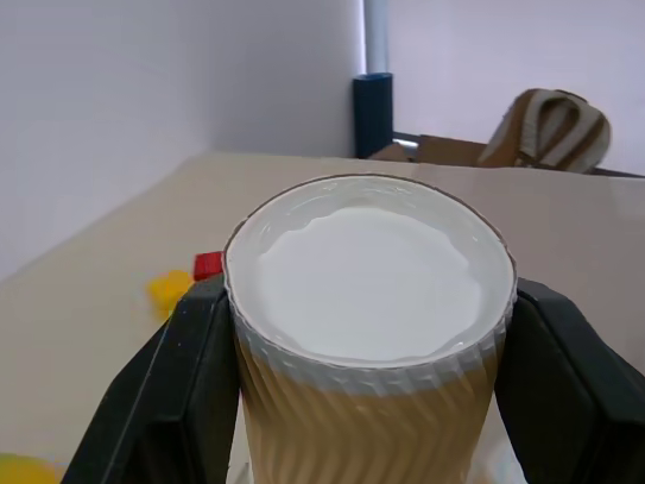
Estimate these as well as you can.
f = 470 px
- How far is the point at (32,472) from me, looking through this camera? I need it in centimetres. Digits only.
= 26.2
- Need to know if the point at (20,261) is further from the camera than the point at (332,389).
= yes
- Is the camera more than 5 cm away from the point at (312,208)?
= yes
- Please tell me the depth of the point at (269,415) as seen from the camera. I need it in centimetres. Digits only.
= 7.7
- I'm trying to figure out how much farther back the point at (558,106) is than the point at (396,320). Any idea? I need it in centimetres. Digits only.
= 116.7
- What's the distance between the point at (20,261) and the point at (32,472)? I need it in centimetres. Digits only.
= 39.2
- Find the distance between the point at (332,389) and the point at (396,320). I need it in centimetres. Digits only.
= 1.6
